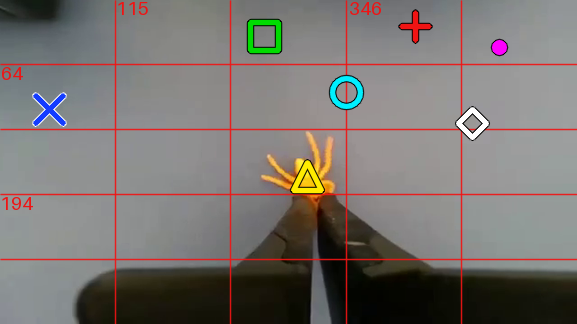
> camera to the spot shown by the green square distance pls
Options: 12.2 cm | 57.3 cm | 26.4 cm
12.2 cm
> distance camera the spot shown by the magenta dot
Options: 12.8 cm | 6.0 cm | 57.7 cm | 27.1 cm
12.8 cm
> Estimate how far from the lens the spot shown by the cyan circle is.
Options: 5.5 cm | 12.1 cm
12.1 cm
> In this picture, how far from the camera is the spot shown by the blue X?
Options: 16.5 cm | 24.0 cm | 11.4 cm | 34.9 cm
11.4 cm
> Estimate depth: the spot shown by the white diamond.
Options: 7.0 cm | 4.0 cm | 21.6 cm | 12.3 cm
12.3 cm
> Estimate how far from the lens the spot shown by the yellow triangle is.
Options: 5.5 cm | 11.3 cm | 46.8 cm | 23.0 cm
11.3 cm
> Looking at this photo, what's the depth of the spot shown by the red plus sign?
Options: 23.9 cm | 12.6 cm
12.6 cm
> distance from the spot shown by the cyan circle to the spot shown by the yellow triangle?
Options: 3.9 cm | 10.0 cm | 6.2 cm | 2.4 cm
3.9 cm
